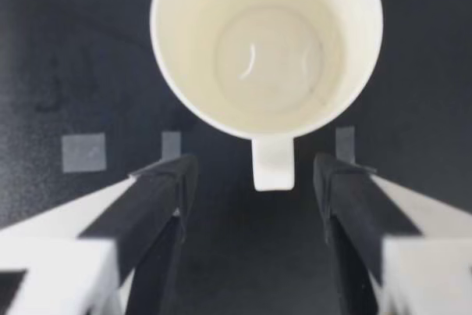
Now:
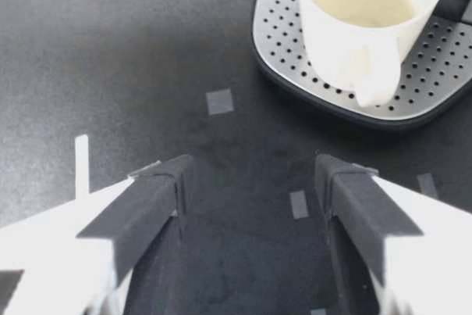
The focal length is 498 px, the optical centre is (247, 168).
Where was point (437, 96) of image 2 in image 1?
out of view
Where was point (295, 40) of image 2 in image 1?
out of view
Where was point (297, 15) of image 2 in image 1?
out of view
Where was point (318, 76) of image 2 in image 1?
out of view
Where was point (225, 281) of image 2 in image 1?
[58, 86]
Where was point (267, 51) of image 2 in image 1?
out of view
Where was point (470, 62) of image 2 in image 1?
out of view
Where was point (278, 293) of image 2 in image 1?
[122, 107]
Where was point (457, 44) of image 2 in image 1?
out of view
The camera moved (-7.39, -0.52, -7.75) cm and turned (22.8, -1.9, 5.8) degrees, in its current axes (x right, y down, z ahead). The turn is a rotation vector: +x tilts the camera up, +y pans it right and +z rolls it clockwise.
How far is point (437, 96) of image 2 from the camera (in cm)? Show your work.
Match in image 1: out of view, so can't triangulate
Depth ≈ 32.8 cm
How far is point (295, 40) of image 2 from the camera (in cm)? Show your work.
Match in image 1: out of view, so can't triangulate
Depth ≈ 35.3 cm
